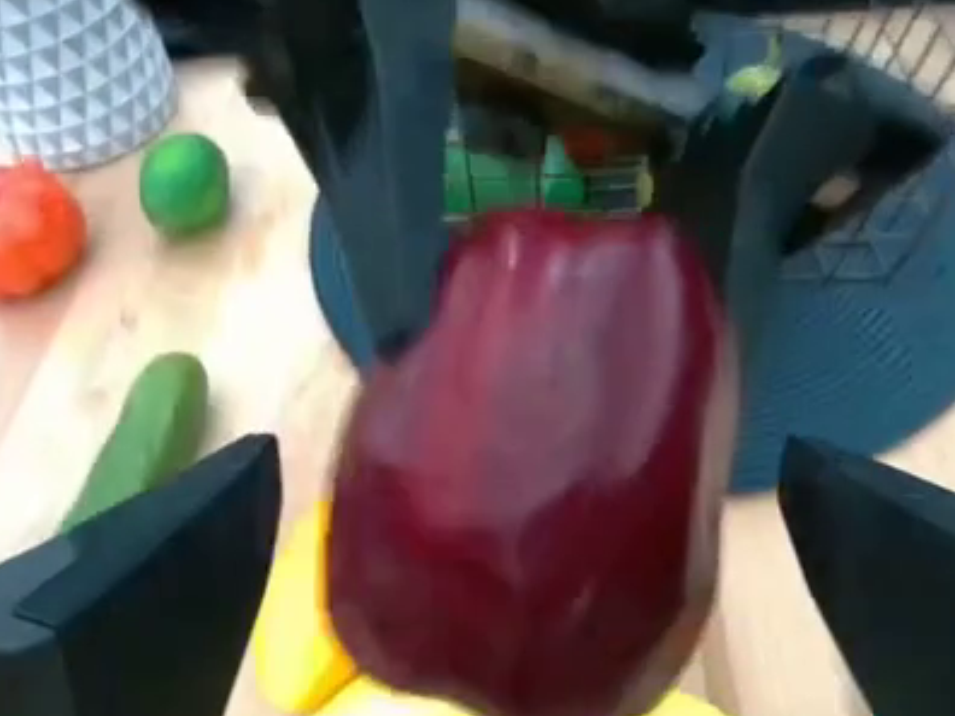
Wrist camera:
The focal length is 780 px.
Would a line sliding down from the top of the photo reach the yellow banana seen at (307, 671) before the cucumber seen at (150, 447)?
no

Which of the dark maroon apple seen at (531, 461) or the yellow banana could a straight wire from the camera reach using the shorter length?
the dark maroon apple

Imagine looking back at the camera from the far side of the scene. Would the yellow banana be on your right or left compared to the dark maroon apple?
right

Would shifting the gripper to the left, as the camera sees it, shrink its sideways misalignment with the cucumber?
yes

If you crop this photo from the bottom edge upward, is the cucumber the last of the two to be cut away, compared with the yellow banana?
yes

Which way, right or left in the image, would the cucumber be shoved if the yellow banana were pushed straight into it?
left

